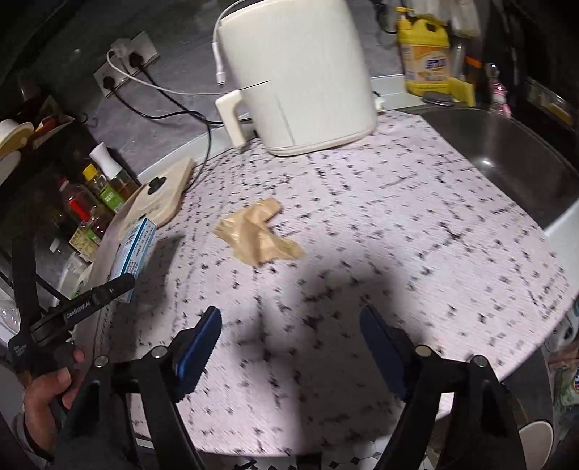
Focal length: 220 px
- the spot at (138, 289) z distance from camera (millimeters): 281
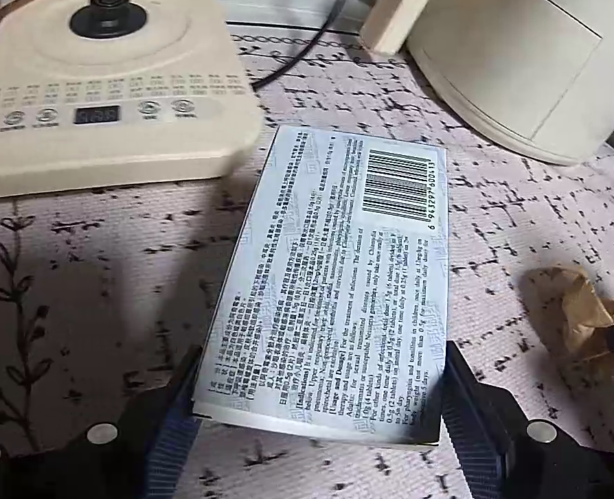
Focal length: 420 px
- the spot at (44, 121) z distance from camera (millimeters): 171
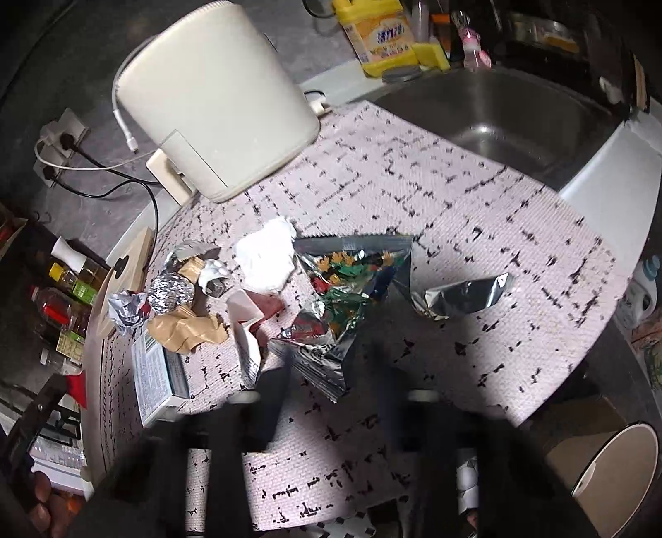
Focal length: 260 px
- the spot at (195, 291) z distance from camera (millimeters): 256
